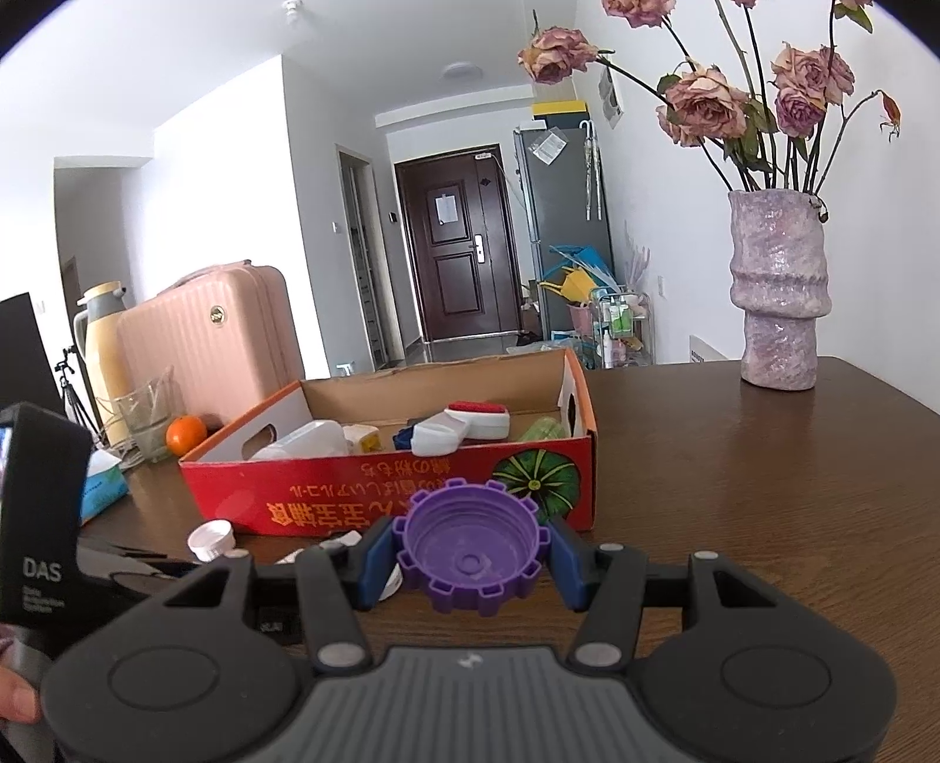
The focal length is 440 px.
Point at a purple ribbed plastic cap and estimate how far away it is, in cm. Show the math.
Location: (473, 555)
Edge pixels: (397, 541), (543, 552)
Apparent size = √((543 - 397)² + (552 - 541)²) = 146 px
Real size ≈ 4.2 cm
Distance = focal length × real size / apparent size = 440 × 4.2 / 146 = 12.7 cm
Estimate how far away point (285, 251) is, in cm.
256.2
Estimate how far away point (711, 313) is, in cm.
116.3
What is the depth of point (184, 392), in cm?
56.6
